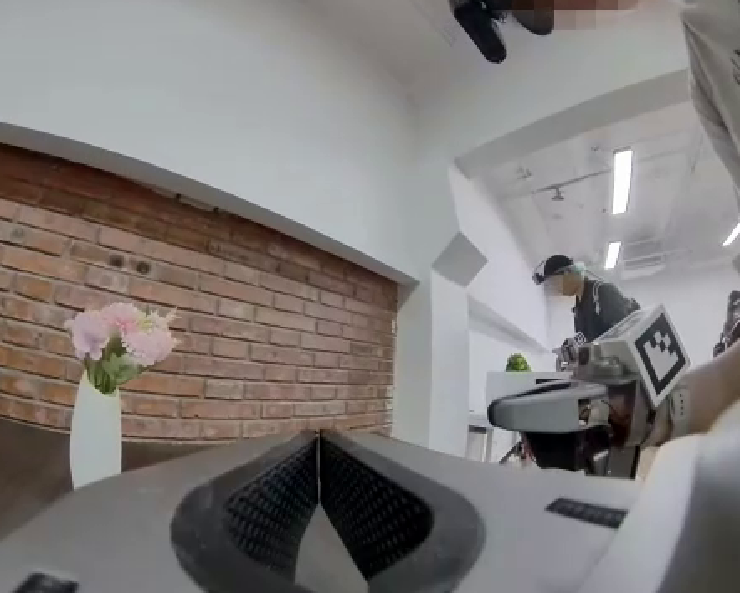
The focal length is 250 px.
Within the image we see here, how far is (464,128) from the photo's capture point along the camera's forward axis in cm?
136.4

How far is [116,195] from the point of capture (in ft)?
1.479

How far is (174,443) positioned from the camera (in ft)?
1.560

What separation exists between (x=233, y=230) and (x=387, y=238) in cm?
63.8

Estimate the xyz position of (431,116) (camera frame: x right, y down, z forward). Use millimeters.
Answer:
(459, -1219, 1544)

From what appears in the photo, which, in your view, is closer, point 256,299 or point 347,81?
point 256,299

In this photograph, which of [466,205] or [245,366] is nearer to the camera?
[245,366]

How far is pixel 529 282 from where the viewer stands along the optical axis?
3672 millimetres

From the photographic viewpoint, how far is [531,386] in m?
1.394

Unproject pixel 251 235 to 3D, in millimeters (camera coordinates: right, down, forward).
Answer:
(-387, -209, 765)

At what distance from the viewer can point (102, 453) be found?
0.185 meters

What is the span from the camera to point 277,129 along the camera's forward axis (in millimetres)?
749

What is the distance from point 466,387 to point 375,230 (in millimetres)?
938

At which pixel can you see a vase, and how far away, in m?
(97, 431), 0.186 m

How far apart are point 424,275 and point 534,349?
370.7cm

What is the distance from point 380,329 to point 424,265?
37.3 cm

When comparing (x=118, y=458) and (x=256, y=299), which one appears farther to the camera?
(x=256, y=299)

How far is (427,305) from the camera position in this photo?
1.188m
